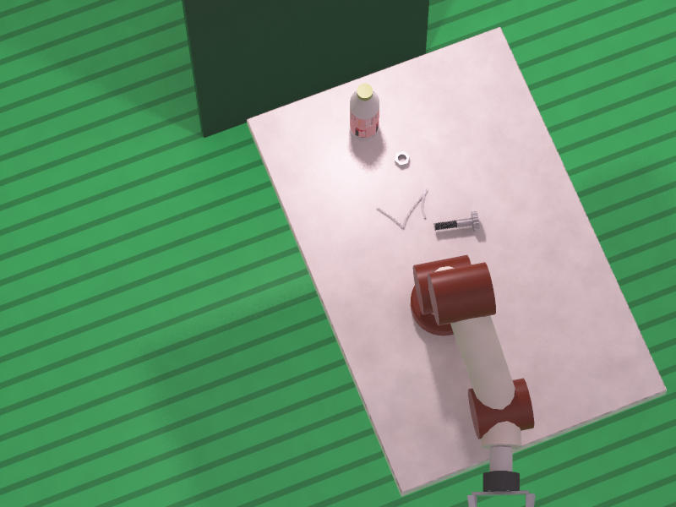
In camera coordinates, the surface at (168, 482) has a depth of 5.44 m.
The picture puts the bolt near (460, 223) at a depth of 4.68 m.
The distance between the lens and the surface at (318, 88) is 5.71 m.
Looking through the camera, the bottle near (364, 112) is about 4.64 m away.
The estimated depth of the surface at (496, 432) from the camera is 4.42 m.
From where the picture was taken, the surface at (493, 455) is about 4.43 m away.
